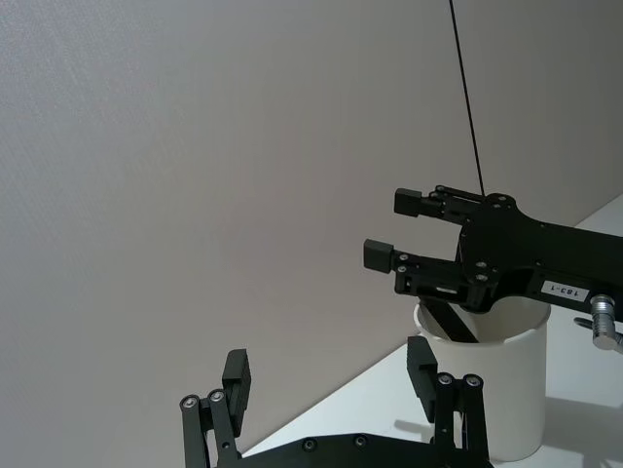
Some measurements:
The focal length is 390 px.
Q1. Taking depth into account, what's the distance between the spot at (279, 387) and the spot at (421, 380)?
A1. 23.4 cm

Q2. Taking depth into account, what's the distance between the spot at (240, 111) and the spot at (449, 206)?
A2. 18.0 cm

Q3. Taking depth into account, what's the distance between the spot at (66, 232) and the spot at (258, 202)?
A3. 14.4 cm

